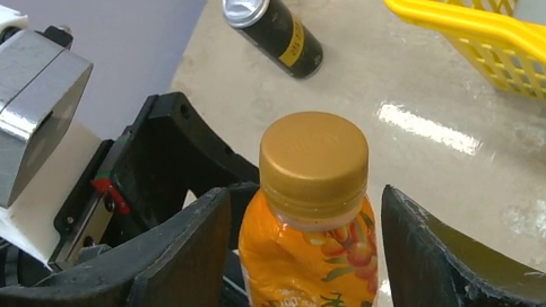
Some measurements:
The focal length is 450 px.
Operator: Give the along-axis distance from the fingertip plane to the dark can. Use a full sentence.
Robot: For the fingertips to be even with the dark can, the arm must advance 30.1 centimetres.
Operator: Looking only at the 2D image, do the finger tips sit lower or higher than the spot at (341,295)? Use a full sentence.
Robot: The finger tips are higher in the 2D image.
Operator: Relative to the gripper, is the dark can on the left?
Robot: Yes.
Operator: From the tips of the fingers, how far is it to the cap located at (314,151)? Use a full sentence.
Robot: The gap between the jaw tips and the cap located at (314,151) is about 1.7 centimetres.
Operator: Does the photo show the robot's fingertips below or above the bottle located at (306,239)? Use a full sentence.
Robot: The robot's fingertips appear above the bottle located at (306,239) in the photo.
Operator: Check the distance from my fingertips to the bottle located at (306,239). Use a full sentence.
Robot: The bottle located at (306,239) is located 2.1 centimetres from the end effector's fingertips.
